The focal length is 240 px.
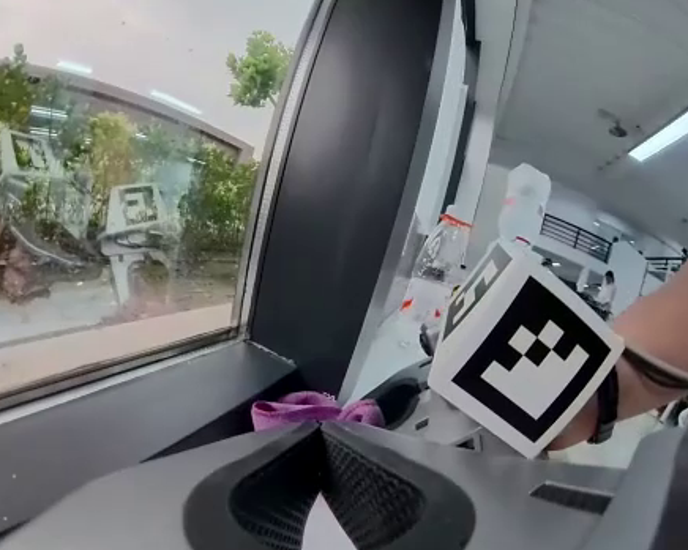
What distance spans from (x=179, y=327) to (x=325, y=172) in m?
0.180

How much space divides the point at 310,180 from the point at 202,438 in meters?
0.208

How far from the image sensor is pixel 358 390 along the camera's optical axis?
0.281 meters

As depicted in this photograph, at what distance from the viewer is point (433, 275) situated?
45.8 cm

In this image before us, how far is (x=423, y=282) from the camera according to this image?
0.462 metres

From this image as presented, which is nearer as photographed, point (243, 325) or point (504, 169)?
point (243, 325)

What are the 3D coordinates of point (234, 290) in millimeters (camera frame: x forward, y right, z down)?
(219, -108, 14)

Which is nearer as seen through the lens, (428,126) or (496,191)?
(428,126)

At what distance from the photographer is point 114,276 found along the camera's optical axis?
0.389 ft

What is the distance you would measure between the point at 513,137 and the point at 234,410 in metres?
3.546

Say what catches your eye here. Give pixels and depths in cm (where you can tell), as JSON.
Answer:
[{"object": "cloth", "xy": [311, 410], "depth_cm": 14.3}, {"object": "dark rail", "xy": [46, 434]}]

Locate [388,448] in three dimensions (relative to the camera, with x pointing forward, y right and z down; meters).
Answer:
(0.071, 0.017, 0.061)

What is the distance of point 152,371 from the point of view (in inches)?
5.25

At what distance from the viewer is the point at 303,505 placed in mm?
73

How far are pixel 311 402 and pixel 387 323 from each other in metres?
0.452

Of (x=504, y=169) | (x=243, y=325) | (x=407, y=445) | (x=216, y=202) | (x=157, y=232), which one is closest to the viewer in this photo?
(x=407, y=445)

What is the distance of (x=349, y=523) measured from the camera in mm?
67

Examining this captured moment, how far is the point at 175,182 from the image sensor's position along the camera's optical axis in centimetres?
14.6
